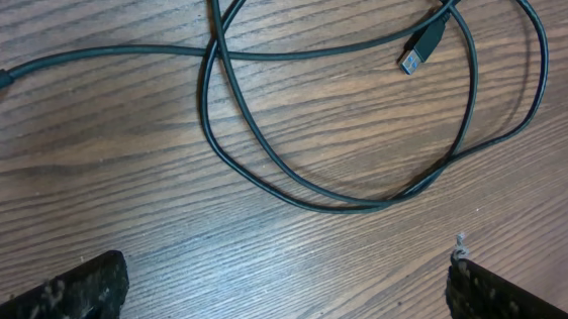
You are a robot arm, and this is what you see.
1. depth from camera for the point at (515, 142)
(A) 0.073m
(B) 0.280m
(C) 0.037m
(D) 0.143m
(B) 0.280m
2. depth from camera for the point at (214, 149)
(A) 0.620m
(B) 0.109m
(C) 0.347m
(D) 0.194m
(D) 0.194m
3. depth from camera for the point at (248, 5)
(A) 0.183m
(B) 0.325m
(A) 0.183m
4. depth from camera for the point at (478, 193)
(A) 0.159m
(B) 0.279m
(B) 0.279m
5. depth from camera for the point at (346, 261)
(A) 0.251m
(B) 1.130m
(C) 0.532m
(A) 0.251m
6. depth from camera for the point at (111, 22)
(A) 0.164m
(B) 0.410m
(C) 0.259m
(A) 0.164m
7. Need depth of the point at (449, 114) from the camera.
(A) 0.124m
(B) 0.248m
(B) 0.248m
